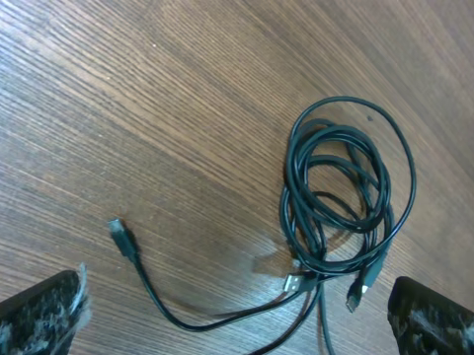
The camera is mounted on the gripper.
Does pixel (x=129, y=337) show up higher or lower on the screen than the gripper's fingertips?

Lower

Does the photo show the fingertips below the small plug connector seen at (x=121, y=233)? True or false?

True

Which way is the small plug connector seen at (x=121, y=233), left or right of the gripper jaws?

left

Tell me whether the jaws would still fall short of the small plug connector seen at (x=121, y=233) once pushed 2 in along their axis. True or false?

True

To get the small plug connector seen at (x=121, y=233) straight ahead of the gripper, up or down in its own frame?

Down

